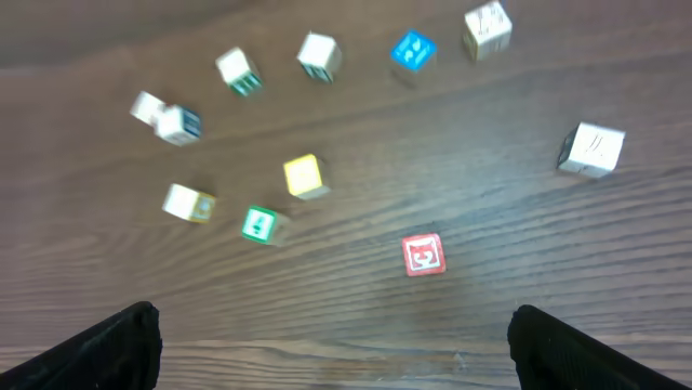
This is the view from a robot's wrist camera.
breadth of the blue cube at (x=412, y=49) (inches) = 1.3
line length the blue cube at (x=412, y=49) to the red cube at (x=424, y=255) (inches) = 7.1
